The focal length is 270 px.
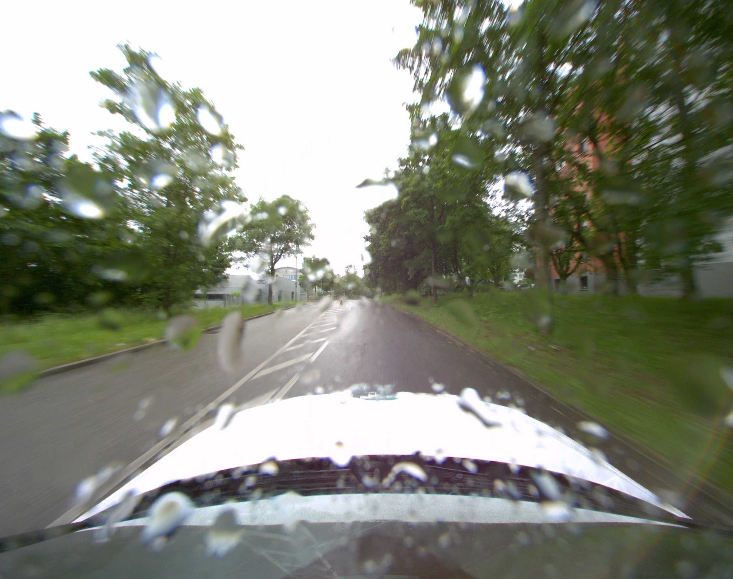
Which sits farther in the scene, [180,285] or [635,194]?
[180,285]

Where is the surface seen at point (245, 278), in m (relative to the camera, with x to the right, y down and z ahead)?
(-24.07, -1.70, 52.52)

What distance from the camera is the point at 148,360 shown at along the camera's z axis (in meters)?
6.10

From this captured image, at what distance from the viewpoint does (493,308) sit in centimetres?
1202

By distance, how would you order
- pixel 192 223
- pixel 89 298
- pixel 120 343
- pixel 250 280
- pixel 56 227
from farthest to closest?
pixel 250 280 → pixel 89 298 → pixel 56 227 → pixel 192 223 → pixel 120 343

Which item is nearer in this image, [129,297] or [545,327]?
[545,327]

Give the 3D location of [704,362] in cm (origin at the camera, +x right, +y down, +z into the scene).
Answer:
(500, 111, 412)

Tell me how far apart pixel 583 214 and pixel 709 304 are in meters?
23.1

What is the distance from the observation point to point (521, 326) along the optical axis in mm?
7786

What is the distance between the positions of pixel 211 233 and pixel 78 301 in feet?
43.8

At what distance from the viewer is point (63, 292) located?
19.5 metres

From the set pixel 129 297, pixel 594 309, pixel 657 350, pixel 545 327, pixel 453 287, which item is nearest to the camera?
pixel 657 350

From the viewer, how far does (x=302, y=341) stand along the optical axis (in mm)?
7919

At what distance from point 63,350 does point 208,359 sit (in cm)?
329

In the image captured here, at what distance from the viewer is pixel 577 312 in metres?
8.13

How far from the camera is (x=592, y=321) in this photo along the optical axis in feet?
21.7

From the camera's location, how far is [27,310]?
17472mm

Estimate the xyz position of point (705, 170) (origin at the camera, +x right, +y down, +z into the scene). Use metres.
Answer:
(4.60, -1.59, 3.78)

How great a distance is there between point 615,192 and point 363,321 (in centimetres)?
974

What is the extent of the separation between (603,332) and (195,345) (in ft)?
33.5

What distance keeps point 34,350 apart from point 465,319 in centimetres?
1251

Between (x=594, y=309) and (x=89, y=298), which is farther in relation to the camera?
(x=89, y=298)

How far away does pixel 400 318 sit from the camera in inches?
557
